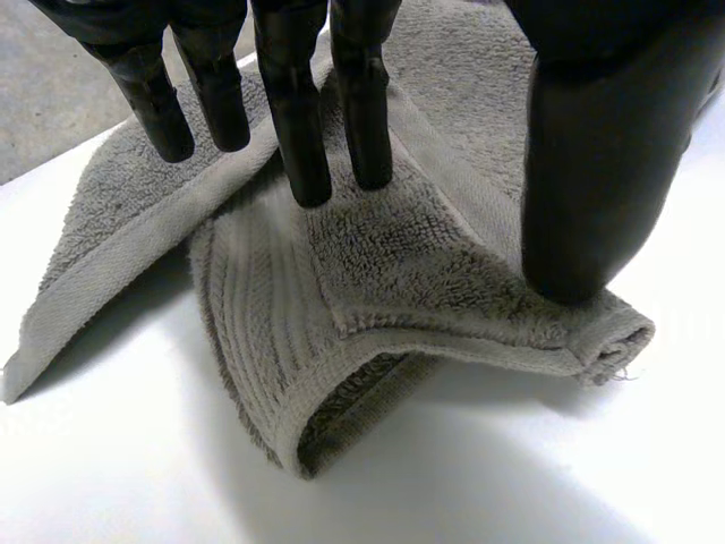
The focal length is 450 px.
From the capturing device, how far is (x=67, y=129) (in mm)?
565

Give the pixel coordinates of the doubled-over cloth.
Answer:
(395, 261)

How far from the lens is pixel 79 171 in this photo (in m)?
0.499

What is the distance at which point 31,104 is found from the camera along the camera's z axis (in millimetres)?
535

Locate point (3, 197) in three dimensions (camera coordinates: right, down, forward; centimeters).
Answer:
(-40.8, -8.9, 50.0)

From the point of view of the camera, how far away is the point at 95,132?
0.584 metres

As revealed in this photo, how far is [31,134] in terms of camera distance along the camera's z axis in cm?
54.4

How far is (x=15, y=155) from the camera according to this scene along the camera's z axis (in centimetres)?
54.1

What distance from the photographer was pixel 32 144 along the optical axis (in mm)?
547

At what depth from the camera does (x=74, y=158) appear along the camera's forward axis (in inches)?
21.24
